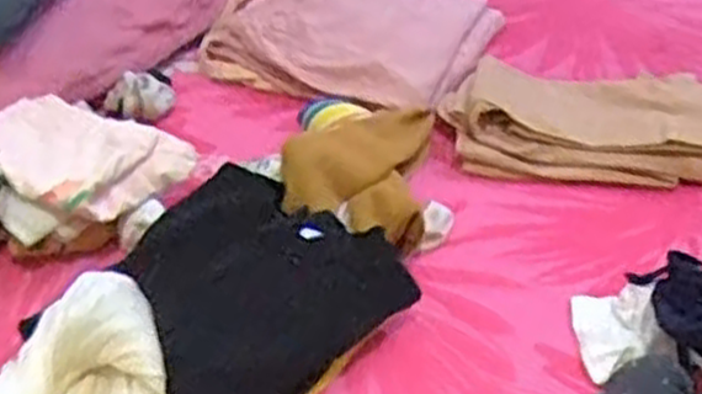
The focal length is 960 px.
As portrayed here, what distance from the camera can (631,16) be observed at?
114.2 cm

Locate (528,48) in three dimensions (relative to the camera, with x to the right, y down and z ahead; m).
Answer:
(0.204, -0.170, 1.102)

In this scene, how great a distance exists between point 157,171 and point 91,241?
0.266ft

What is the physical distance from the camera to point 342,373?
0.717 m

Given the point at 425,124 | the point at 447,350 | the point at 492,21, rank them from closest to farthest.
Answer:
the point at 447,350 < the point at 425,124 < the point at 492,21

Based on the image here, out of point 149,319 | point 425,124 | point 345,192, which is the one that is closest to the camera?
point 149,319

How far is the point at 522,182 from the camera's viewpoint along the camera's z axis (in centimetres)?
91.8

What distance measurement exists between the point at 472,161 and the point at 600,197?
0.124 m

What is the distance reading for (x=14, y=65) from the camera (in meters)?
0.914

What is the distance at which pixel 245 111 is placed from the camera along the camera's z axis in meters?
1.015

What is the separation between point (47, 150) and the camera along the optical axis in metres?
0.846

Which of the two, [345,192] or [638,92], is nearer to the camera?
[345,192]

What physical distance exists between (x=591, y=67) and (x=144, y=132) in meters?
0.523

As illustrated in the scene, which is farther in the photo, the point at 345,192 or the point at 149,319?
the point at 345,192

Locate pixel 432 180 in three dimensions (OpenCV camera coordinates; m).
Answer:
(0.078, -0.016, 0.922)

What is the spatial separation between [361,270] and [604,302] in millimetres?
196

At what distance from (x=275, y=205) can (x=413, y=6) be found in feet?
1.072

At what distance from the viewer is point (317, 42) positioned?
102.6 centimetres

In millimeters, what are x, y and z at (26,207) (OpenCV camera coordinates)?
(-268, 9, 797)

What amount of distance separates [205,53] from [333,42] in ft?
0.491

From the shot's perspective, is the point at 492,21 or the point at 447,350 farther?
the point at 492,21

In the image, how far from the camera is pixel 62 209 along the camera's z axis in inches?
31.00

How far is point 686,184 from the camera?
90.1cm
